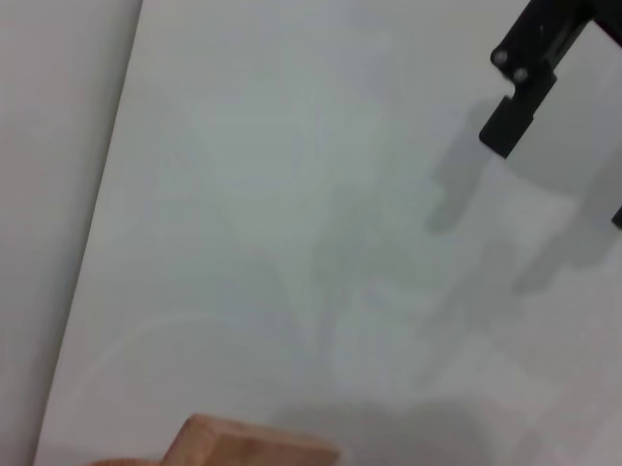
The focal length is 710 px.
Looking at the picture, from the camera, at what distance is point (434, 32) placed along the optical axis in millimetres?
386

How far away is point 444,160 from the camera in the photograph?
1.192 ft

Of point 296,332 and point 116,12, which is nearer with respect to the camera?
point 296,332

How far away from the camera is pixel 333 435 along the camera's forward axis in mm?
340

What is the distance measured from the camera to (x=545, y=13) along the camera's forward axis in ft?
0.776

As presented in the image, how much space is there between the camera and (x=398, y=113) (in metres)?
0.379

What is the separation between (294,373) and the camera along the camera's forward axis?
13.99 inches

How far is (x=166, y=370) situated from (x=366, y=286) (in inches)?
4.65

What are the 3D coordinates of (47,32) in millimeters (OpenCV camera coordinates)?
(-149, -114, 402)

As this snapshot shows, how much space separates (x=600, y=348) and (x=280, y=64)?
22.7cm

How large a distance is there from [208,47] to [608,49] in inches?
8.70

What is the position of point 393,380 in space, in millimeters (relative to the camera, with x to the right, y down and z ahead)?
(39, 70, 339)

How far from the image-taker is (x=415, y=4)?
0.395m

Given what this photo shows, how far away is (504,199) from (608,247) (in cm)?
5.1

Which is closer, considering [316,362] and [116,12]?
[316,362]

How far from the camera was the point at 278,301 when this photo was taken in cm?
37.0

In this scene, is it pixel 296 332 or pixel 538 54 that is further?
pixel 296 332

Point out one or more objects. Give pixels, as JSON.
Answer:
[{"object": "stand leg", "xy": [240, 461]}]
